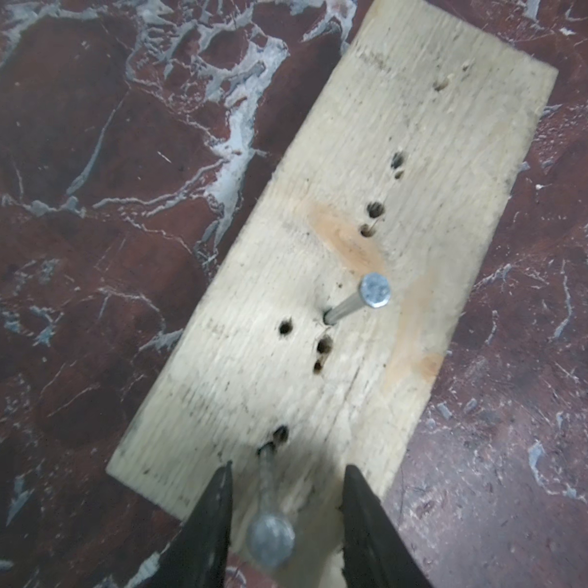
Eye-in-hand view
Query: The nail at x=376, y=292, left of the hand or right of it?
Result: From the hand's current position, the nail at x=376, y=292 is to the right.
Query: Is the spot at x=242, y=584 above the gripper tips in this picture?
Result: No.
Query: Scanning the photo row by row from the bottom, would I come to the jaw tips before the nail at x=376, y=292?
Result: Yes.
